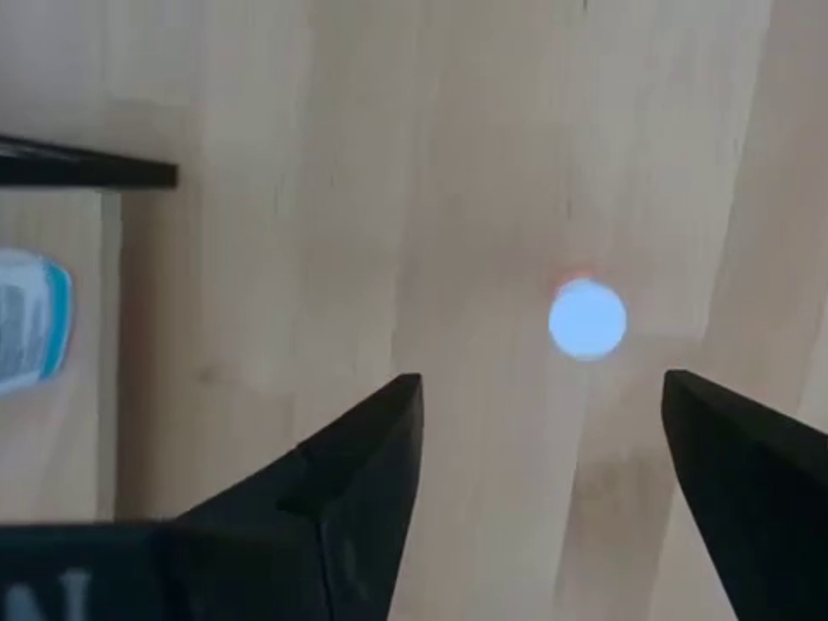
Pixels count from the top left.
Query: How far should the hand move laterally to line up with the small bottle near (4,285)?
Result: Looks like 18.2cm to the left.
Query: distance camera the small bottle near (4,285)
Result: 19.5cm.
